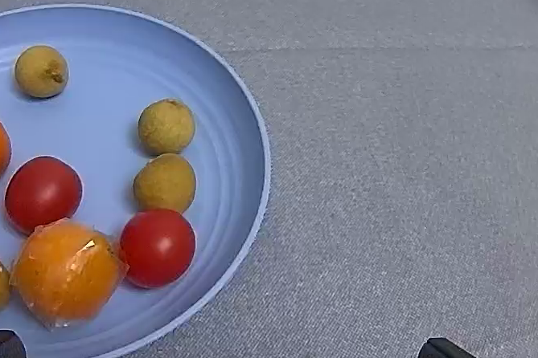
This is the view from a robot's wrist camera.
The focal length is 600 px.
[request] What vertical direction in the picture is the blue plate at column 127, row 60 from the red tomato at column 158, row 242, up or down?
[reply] Up
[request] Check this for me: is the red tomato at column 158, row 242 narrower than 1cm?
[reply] Nope
